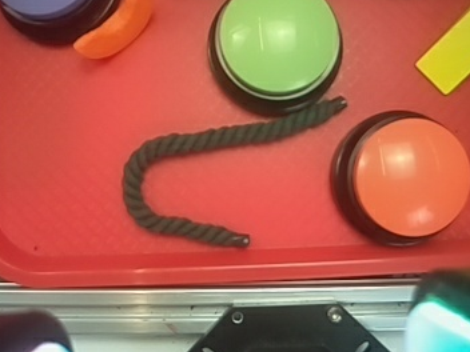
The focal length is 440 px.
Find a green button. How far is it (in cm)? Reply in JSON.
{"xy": [278, 39], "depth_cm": 26.9}
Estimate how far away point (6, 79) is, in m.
0.298
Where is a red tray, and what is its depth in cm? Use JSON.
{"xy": [16, 238], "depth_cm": 29.3}
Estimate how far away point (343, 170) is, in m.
0.284
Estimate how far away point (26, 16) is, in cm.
27.5
